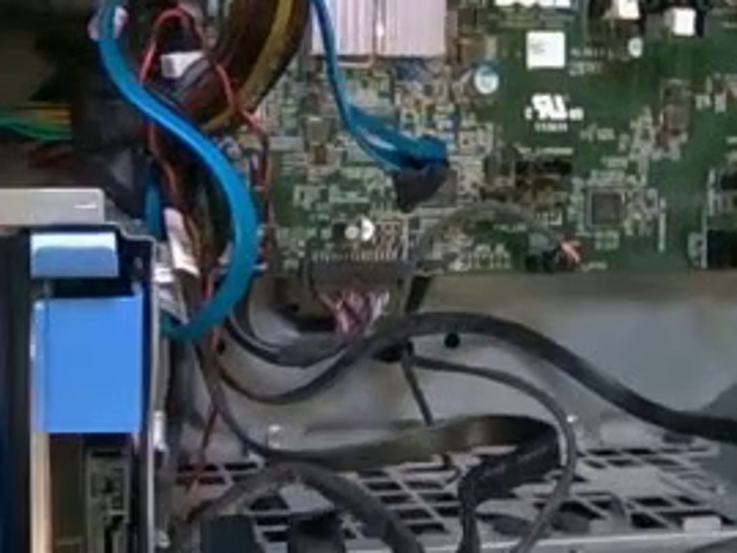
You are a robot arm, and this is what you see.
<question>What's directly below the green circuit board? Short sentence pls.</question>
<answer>A grey metal panel with black cables running across it is below the board.</answer>
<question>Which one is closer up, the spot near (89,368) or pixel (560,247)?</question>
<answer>the spot near (89,368)</answer>
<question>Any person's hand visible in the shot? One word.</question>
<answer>No</answer>
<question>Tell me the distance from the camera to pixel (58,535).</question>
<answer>0.206 meters</answer>
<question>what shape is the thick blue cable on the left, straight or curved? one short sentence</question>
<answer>It's curved, bending in an S-like sweep.</answer>
